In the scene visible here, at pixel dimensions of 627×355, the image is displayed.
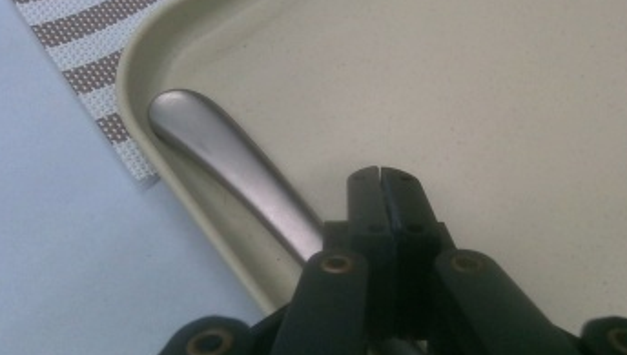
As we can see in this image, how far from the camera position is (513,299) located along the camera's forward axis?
2.32 inches

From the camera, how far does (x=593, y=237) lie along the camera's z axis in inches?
4.36

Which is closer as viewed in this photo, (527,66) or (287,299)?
(287,299)

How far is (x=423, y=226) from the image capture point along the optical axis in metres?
0.076

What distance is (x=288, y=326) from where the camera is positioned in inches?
2.21

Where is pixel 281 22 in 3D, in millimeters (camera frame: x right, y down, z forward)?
(-11, -53, 137)

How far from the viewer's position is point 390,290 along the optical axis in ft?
0.244

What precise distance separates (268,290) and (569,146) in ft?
0.334

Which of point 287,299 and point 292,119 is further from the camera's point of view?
point 292,119

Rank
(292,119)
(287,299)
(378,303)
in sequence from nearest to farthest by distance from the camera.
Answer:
(378,303)
(287,299)
(292,119)

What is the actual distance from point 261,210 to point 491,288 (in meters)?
0.069

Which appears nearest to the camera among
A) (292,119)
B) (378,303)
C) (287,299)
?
(378,303)

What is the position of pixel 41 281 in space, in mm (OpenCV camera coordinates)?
(-76, 29, 116)

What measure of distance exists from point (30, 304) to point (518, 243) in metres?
0.139

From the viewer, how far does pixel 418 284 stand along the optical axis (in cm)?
7.4

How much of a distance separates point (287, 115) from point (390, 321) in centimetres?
7.4

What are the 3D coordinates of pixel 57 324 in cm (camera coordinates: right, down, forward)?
(-6.9, 4.0, 11.2)

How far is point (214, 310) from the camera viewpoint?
112 millimetres

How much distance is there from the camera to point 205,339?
0.059 m

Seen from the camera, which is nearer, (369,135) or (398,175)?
(398,175)

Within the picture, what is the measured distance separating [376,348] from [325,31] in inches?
3.97

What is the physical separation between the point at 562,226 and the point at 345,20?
9.6cm

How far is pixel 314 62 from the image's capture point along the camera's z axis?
132 mm
